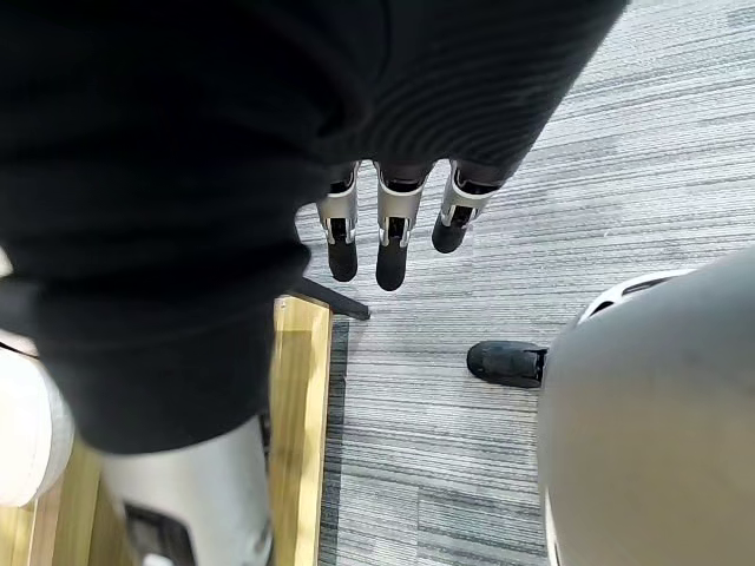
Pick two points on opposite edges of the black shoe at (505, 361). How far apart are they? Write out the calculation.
Actual size ≈ 6.3 cm
Opposite edges: (503, 384), (508, 341)
Size in pixels = √((508 − 503)² + (384 − 341)²) = 43 px
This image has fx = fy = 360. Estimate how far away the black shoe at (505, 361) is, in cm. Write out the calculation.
Depth = focal length × actual size / size in pixels = 360 × 6.3 / 43 = 52.7 cm
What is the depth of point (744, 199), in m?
0.45
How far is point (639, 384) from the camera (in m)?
0.12
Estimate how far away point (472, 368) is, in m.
0.54
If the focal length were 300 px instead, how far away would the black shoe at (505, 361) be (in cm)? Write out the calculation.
Depth = focal length × actual size / size in pixels = 300 × 6.3 / 43 = 44.0 cm
